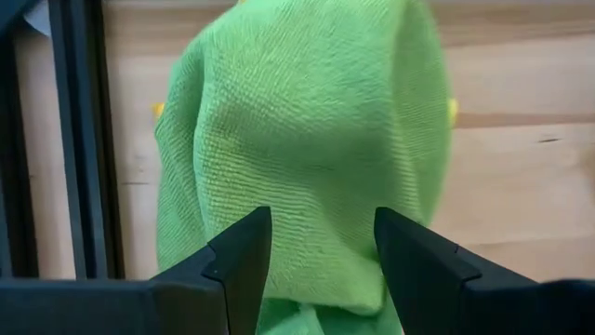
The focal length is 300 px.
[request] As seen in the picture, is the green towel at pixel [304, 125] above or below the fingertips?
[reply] above
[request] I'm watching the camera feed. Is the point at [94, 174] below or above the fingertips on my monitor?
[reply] above
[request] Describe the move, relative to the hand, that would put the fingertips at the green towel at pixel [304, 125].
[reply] left: 8 mm; up: 30 mm; forward: 29 mm
